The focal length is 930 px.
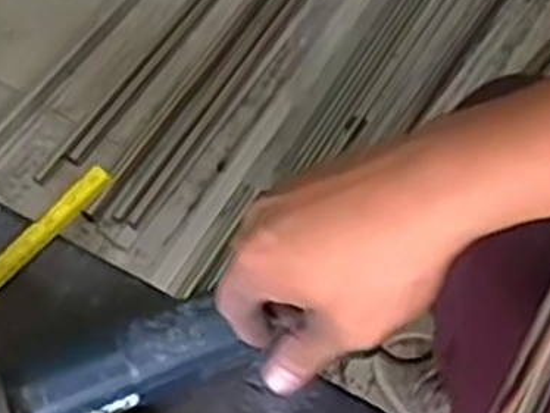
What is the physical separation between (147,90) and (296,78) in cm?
20.6

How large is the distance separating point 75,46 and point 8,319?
69.3 cm

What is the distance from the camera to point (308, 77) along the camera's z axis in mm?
1268

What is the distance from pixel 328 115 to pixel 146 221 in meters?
0.284

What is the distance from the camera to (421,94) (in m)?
1.275

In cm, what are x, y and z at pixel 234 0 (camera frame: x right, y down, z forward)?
(-5.9, -29.9, 133.4)

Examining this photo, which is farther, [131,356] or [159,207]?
[159,207]

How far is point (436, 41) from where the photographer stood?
130.4 cm

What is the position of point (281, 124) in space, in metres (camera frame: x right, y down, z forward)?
(0.008, -0.110, 1.234)

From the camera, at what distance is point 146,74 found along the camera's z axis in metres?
1.283

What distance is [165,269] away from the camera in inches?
46.09

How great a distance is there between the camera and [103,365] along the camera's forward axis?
2.040ft

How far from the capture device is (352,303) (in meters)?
0.440

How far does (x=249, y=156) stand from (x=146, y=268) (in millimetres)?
199

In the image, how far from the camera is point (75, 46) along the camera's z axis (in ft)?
4.289

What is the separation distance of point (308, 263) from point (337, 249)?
1.6 centimetres

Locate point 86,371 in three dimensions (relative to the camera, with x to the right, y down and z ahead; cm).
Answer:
(-12.7, 11.0, 62.1)

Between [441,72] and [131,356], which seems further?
[441,72]

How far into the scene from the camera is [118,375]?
618mm

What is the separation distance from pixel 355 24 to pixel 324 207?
35.82 inches
